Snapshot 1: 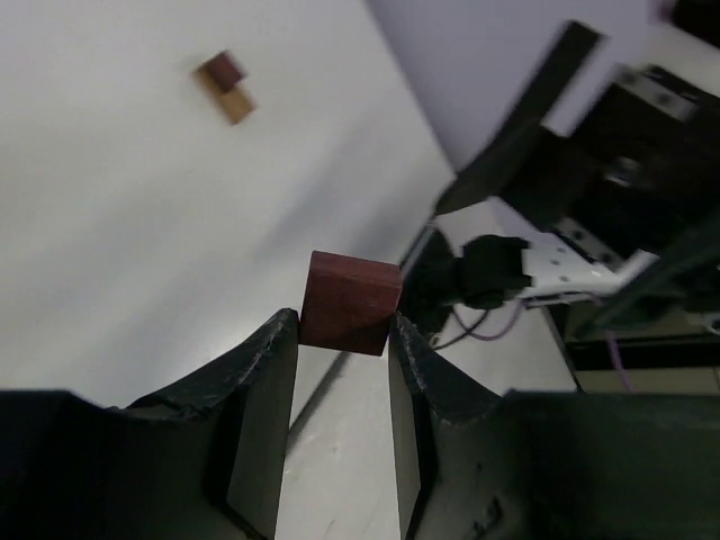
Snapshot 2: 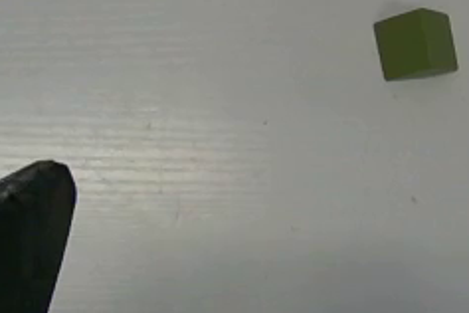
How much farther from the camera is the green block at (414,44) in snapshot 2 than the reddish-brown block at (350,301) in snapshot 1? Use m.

0.226

